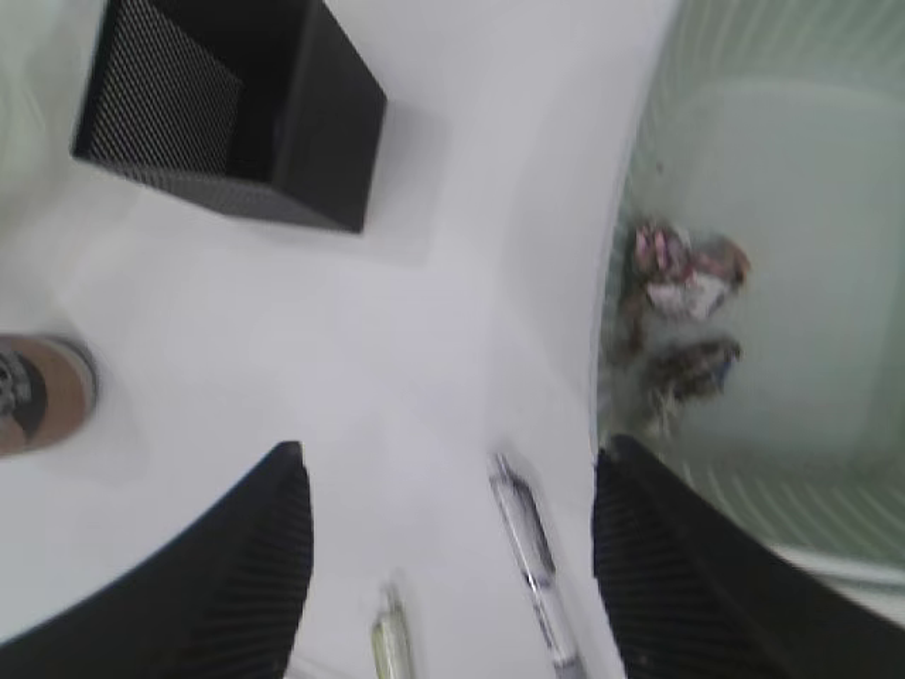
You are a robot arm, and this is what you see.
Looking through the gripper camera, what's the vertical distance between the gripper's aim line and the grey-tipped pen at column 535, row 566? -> down 14.9 cm
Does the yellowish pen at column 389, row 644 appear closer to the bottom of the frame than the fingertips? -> yes
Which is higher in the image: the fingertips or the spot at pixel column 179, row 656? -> the fingertips
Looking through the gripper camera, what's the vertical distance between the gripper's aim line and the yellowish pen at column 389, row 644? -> down 18.5 cm
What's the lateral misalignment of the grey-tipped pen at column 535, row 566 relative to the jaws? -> right 3.9 cm
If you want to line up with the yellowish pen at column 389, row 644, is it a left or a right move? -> left
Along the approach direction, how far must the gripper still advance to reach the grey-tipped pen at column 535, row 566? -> roughly 12.6 cm
